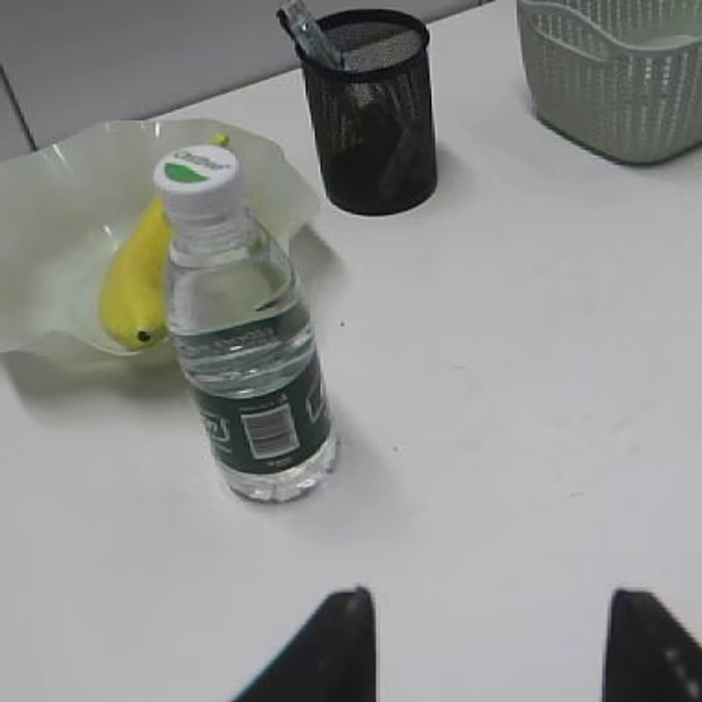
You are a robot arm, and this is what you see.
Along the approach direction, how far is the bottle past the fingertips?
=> 24.2 centimeters
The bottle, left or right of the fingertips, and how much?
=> 9.0 centimeters to the left
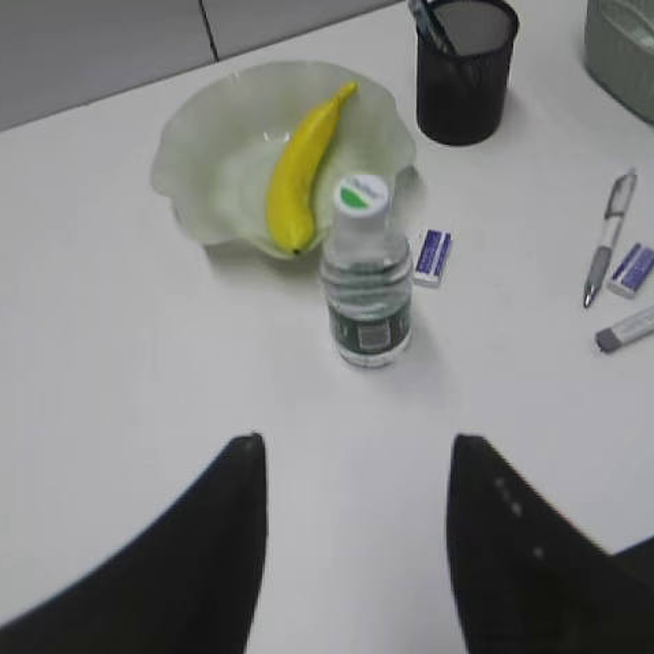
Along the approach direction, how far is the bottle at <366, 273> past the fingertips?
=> 26.8 centimeters
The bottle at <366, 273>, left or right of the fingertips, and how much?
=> 1.1 centimeters to the right
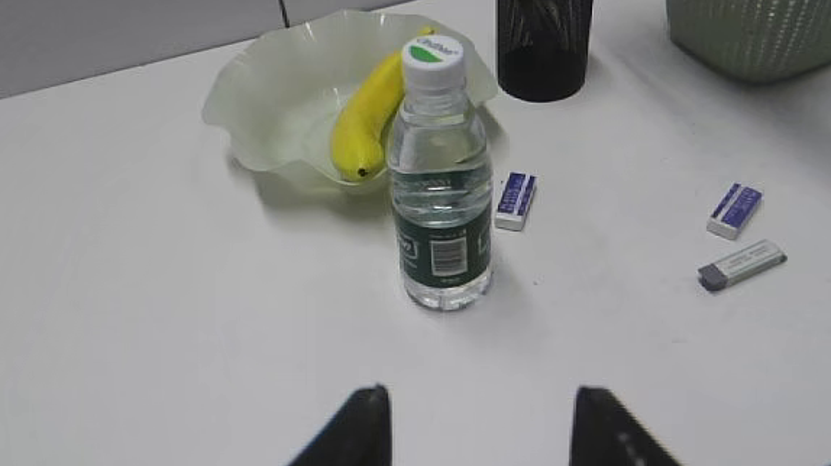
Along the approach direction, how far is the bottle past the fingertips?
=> 25.2 centimeters
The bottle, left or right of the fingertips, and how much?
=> 1.5 centimeters to the left
